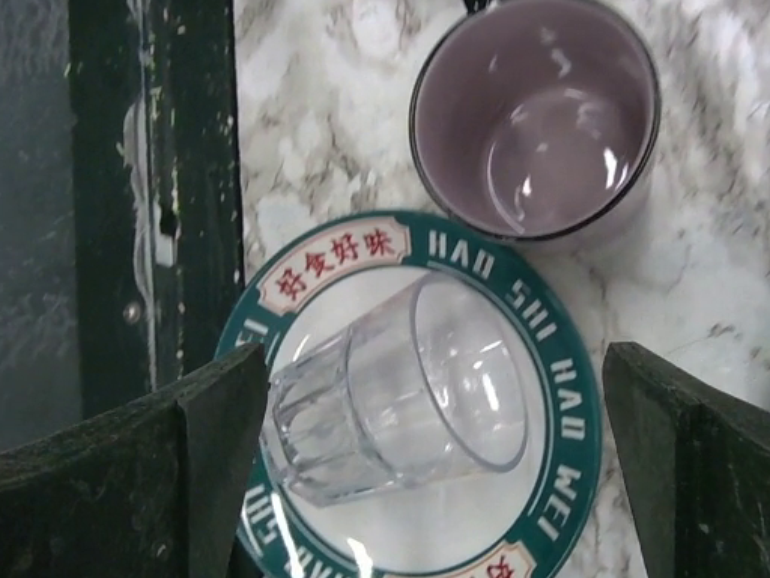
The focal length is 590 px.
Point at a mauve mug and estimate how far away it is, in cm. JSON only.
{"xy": [536, 104], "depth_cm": 28.1}
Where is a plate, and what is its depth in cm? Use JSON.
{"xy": [445, 559], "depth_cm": 27.8}
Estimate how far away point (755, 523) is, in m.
0.075
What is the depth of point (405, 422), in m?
0.213
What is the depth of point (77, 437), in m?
0.089
